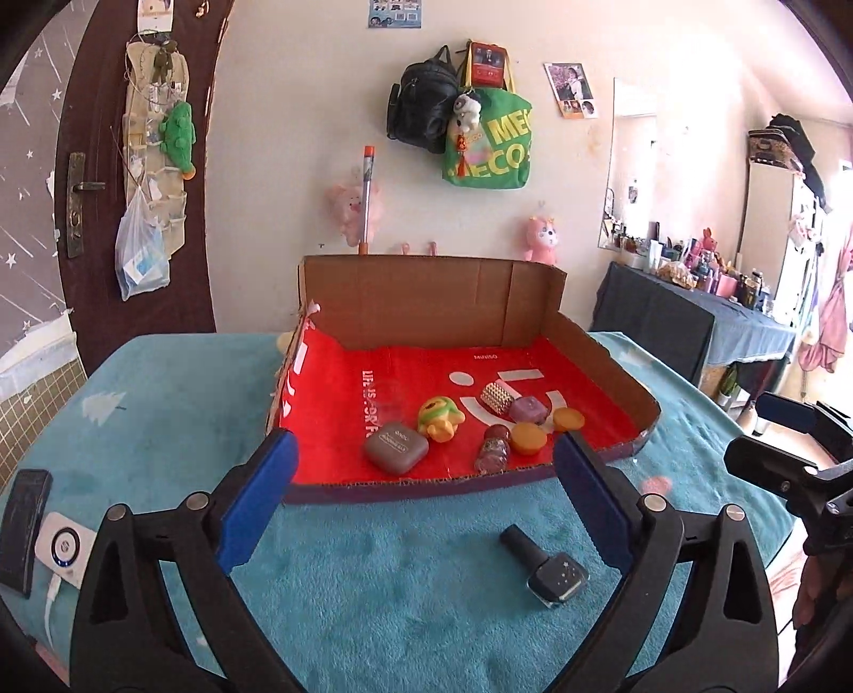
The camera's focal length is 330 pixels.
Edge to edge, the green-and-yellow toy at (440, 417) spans 4 cm.
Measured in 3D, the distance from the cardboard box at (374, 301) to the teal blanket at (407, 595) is 35 cm.
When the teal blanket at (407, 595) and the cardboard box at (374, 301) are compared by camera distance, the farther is the cardboard box.
